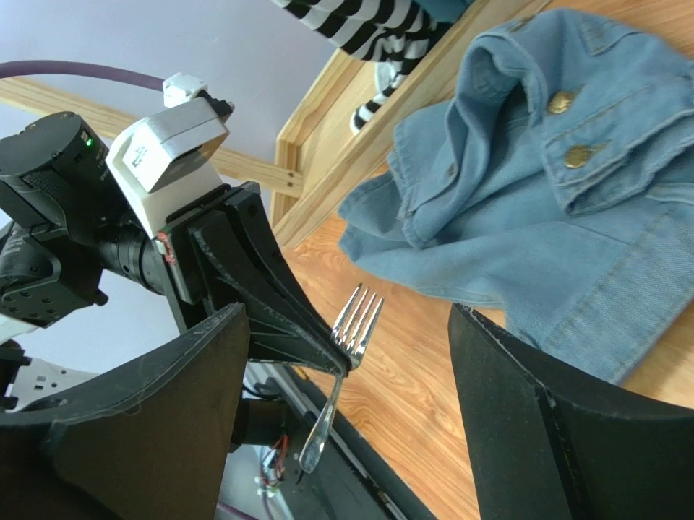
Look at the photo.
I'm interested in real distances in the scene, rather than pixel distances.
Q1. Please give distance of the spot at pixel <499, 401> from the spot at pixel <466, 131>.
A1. 35.2 cm

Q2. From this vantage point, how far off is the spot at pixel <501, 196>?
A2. 39.9 cm

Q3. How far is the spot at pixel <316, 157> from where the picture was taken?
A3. 83.4 cm

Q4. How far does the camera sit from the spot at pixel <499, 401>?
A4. 9.6 cm

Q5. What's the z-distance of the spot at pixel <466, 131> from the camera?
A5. 40.9 cm

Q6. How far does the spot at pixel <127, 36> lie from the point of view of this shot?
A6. 77.8 cm

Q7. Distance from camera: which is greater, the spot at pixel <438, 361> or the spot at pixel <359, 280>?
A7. the spot at pixel <359, 280>

